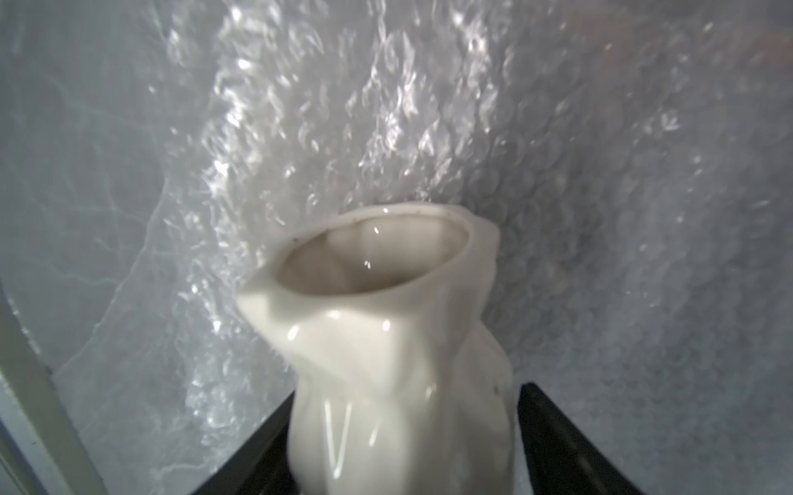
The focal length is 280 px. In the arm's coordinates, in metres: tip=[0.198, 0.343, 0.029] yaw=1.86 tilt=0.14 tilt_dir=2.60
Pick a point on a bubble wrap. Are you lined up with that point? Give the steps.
Bubble wrap: pixel (599, 121)
Where the gripper would land: (405, 356)
Offset right in the image ≈ 0.059 m
Offset up in the image ≈ 0.084 m
Image right, in the arm's axes = (cos(yaw), sin(yaw)) = (cos(1.86), sin(1.86)) = (-0.285, 0.958)
Image up, in the arm's axes = (-sin(yaw), cos(yaw)) = (-0.958, -0.285)
Move = offset right · image right + offset up · image up = 0.059 · (-0.285, 0.958) + 0.084 · (-0.958, -0.285) = (-0.097, 0.033) m
Target = tip + move = (0.198, 0.343) + (-0.097, 0.033) = (0.101, 0.376) m
Distance to move = √((-0.097)² + 0.033²) = 0.102 m
Lined up (within 0.02 m)? 0.102 ≥ 0.02, so no
